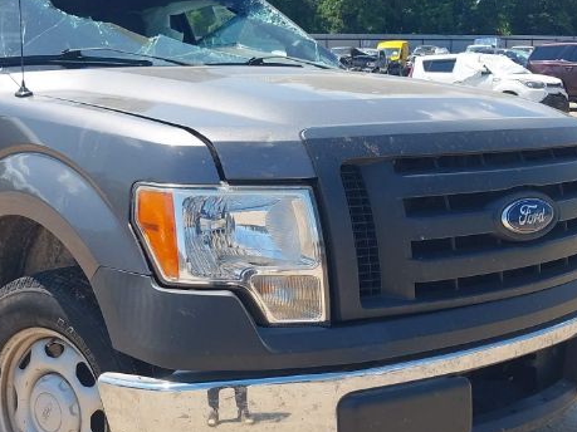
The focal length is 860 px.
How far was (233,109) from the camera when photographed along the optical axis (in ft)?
7.83

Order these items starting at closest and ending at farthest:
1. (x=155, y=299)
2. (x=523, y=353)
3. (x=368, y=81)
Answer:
(x=155, y=299) → (x=523, y=353) → (x=368, y=81)

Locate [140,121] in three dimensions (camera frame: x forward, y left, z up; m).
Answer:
(2.31, 0.40, 0.26)

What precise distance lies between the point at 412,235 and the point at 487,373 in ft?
2.02

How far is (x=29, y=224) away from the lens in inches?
108

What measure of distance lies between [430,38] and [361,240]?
59.0 meters

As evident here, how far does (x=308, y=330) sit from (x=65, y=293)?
0.73m

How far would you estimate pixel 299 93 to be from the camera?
263 cm

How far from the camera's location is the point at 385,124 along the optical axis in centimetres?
236

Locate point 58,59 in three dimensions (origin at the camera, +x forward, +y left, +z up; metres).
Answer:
(3.09, 0.84, 0.57)

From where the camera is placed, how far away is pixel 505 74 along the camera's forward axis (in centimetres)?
2136

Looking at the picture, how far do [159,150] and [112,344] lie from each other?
0.52 m

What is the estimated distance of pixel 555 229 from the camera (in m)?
2.67

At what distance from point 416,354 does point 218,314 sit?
536mm

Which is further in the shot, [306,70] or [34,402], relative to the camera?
[306,70]

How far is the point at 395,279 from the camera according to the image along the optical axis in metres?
2.25

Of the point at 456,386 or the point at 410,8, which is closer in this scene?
the point at 456,386

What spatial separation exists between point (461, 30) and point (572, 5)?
38.6 ft

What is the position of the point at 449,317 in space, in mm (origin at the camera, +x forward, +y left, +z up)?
(2324, -424, -268)

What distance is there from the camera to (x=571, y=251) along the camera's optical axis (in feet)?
8.95

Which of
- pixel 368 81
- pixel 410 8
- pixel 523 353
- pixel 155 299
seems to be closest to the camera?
pixel 155 299

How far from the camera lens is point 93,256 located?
224 cm

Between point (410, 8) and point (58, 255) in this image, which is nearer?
point (58, 255)
